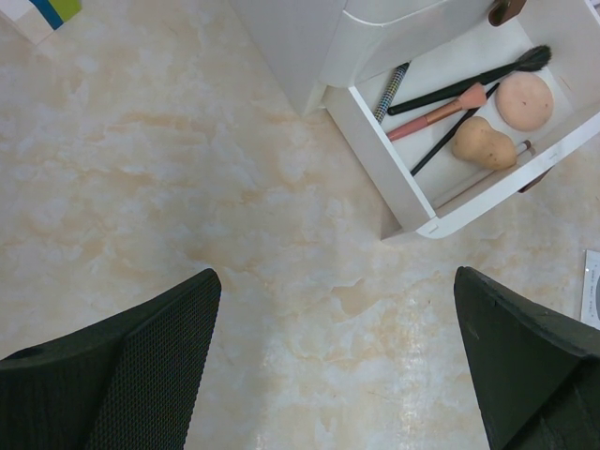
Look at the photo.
Query: camera to the pink brush at (439, 109) distance pls
Round it. Tell me briefly.
Result: 0.36 m.
Query: How far does the black brush at (476, 80) lie from the point of view of this shot? Round it. Tell me briefly.
Result: Around 0.36 m.
Query: Along the viewing direction, how far away is the peach puff at (523, 100)? Round it. Tell me briefly.
Result: The camera is 0.37 m from the peach puff at (523, 100).
